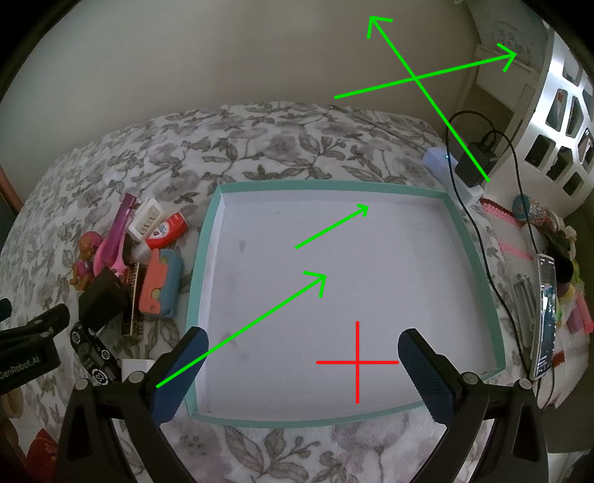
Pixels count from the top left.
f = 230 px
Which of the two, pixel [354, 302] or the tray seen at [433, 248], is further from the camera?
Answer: the tray seen at [433, 248]
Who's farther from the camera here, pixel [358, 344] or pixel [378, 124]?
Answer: pixel [378, 124]
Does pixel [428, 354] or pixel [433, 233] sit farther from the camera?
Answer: pixel [433, 233]
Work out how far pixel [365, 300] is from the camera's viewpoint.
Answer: 206 millimetres
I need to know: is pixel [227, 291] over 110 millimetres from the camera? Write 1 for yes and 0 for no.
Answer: 1
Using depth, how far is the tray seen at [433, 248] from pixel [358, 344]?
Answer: 149 millimetres
